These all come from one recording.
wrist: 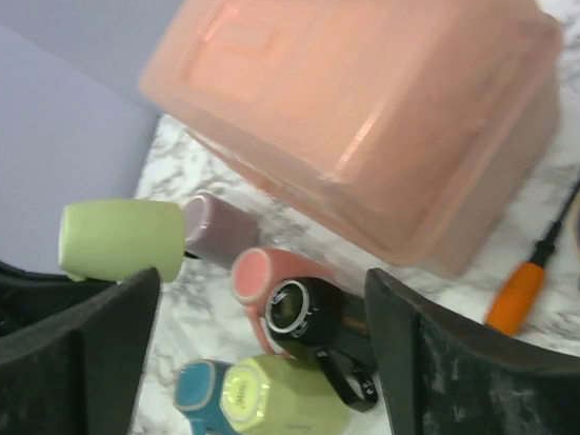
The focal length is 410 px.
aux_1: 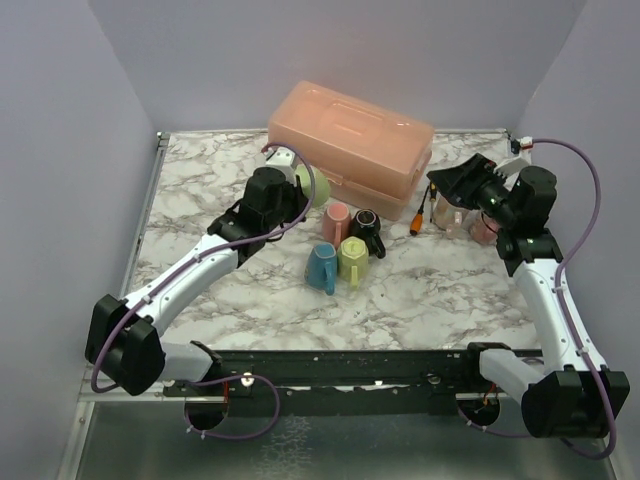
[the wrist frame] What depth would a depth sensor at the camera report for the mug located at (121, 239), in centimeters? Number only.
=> 36.0
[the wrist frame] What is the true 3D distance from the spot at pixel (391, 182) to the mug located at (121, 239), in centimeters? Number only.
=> 23.6
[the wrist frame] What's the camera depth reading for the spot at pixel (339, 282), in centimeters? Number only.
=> 47.2
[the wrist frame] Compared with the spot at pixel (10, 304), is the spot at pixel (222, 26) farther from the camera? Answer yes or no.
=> yes
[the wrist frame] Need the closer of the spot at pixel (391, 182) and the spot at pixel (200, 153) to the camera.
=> spot at pixel (391, 182)
